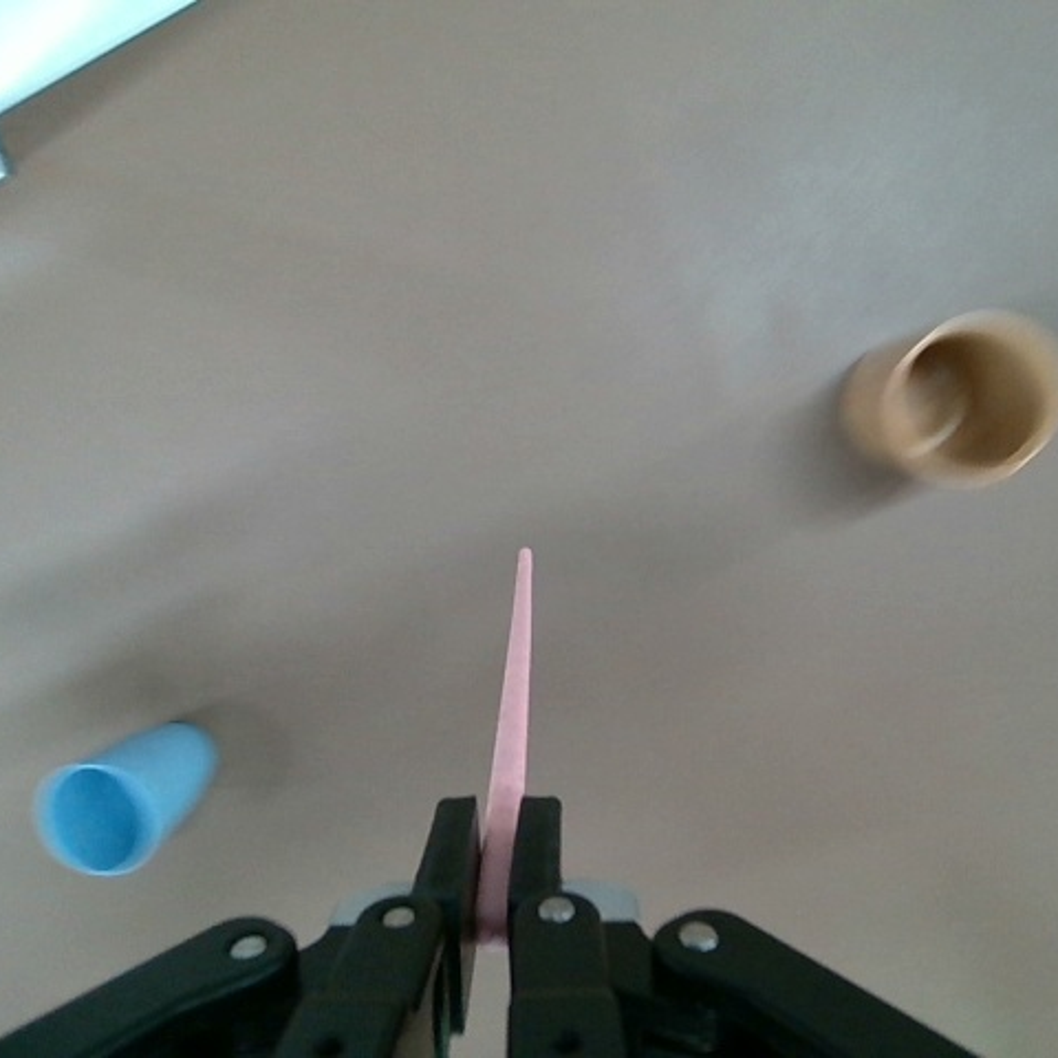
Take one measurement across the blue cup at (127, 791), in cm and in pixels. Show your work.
Physical size ~ 7.4 cm
Edge pixels: (109, 749), (154, 852)
Size in the image = sqrt((154 - 109)**2 + (852 - 749)**2) = 112 px
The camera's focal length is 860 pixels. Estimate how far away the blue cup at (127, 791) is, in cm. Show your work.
Distance = focal length * physical size / size in the image = 860 * 7.4 / 112 = 56.8 cm
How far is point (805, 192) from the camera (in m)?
0.528
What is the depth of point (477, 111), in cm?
54.7
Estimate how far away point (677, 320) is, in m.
0.553
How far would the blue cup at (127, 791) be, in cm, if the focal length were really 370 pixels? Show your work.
Distance = focal length * physical size / size in the image = 370 * 7.4 / 112 = 24.4 cm
